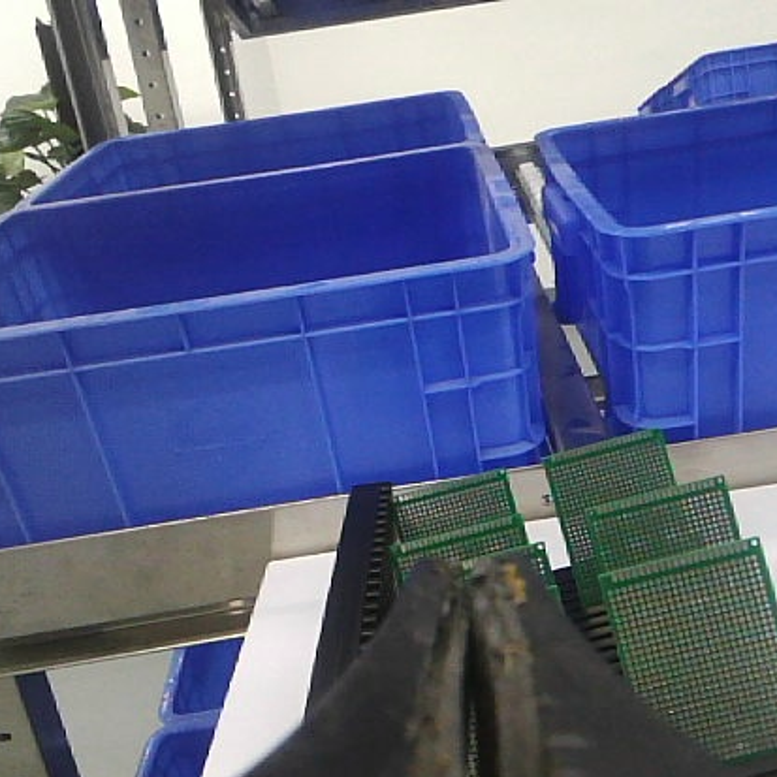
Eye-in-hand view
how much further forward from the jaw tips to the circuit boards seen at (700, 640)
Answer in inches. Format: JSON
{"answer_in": 7.4}
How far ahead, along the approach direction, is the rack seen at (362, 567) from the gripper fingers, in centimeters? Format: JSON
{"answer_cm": 25.7}
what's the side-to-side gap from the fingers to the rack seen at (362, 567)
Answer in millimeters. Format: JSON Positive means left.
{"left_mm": 41}
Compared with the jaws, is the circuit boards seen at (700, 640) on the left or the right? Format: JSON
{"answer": "right"}
